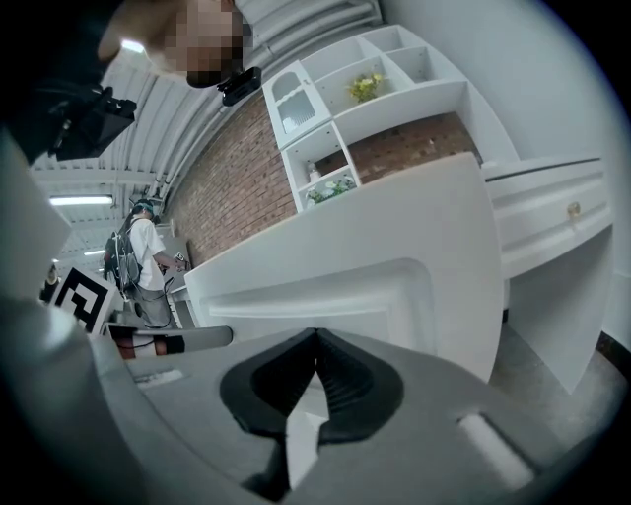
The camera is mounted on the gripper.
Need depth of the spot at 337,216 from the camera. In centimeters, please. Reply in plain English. The range from the camera to the spot at 337,216 is 9.3 cm.
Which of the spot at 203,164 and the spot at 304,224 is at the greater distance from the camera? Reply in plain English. Checking the spot at 203,164 against the spot at 304,224, the farther from the camera turns out to be the spot at 203,164.
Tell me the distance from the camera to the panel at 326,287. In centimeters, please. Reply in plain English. From the viewpoint of this photo, the panel at 326,287 is 10.4 cm away.
